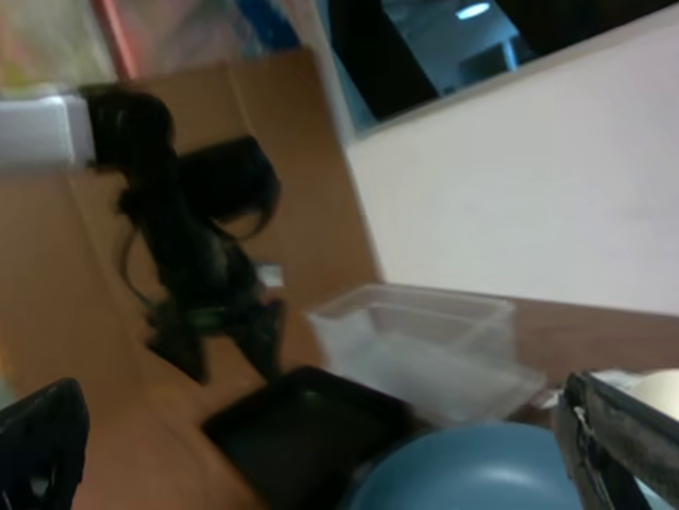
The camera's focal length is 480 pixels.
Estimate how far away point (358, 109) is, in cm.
113.5
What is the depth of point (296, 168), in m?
1.106
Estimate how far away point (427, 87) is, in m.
0.931
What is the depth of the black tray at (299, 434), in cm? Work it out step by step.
Physical size ≈ 17.9 cm
Edge pixels: (249, 481), (360, 386)
Size in pixels = √((360 − 249)² + (481 − 386)²) = 146 px
Depth = focal length × physical size ÷ size in pixels = 480 × 17.9 ÷ 146 = 58.8 cm
